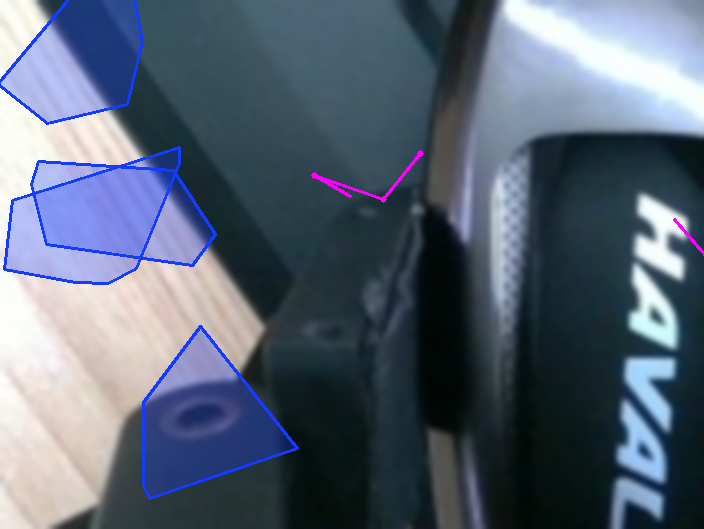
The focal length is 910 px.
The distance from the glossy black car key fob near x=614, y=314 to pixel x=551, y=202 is 0.012 meters.
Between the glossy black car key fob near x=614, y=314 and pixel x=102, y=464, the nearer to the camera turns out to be the glossy black car key fob near x=614, y=314.
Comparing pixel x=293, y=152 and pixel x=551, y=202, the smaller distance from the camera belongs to pixel x=551, y=202.
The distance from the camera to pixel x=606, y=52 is 0.074 meters.
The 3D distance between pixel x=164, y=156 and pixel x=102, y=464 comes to 0.050 meters.
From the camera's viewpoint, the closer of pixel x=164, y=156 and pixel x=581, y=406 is pixel x=581, y=406.
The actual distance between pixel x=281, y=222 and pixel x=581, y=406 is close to 0.080 meters.
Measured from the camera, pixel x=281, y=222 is 0.152 meters away.
